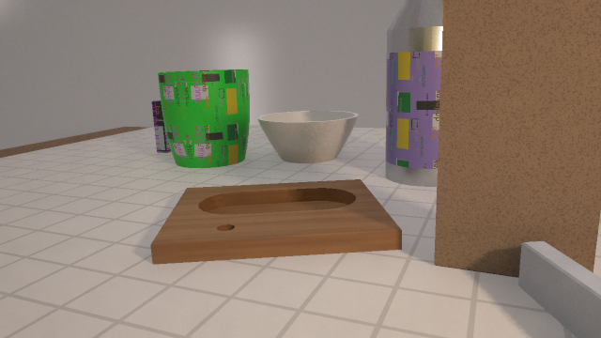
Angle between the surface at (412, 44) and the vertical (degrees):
0
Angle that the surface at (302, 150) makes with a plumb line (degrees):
30
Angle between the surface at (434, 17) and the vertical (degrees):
31
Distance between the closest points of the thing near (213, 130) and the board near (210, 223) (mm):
115
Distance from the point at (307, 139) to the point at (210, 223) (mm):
204
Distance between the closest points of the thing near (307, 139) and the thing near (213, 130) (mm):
9
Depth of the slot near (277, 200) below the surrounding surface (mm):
10
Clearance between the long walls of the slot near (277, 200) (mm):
52
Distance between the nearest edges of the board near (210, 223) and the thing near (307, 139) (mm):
101
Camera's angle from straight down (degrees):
77
